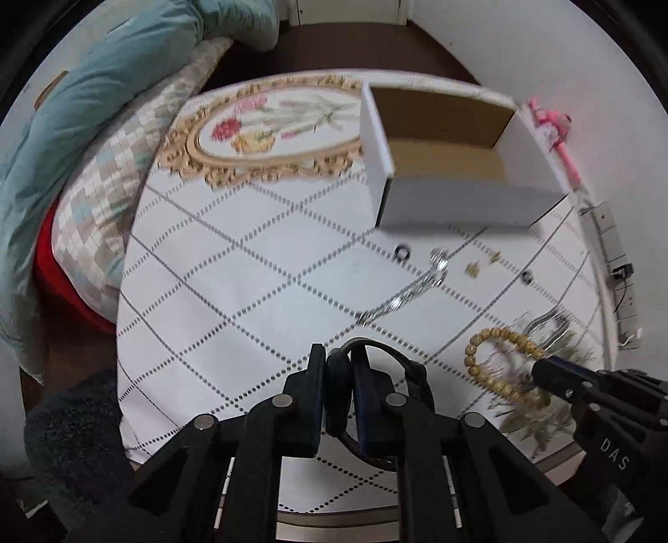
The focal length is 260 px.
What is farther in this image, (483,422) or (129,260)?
(129,260)

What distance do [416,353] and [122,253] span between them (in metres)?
0.359

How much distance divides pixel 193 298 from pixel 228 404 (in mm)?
96

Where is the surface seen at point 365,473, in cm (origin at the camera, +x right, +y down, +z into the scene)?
(2.3, 15.2, 16.4)

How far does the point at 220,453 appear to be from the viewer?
0.206 feet

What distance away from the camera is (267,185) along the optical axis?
0.232 meters

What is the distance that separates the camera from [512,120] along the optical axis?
19.7cm

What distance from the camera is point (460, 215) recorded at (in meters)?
0.210

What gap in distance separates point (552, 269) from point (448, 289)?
0.142 metres

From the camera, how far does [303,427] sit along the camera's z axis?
74 mm

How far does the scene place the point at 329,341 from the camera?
193 mm

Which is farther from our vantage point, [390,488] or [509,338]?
[509,338]

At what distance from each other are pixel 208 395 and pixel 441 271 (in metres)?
0.223

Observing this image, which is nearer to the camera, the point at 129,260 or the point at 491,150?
the point at 129,260

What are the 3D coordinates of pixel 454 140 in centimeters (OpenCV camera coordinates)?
(14.0, -16.9, 24.6)

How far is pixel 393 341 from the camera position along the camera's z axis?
192 millimetres

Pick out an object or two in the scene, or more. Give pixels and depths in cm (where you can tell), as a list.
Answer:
- black band bracelet [401,368]
- open white box [451,167]: 23.5 cm
- pillow [105,167]

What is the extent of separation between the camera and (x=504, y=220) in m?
0.212
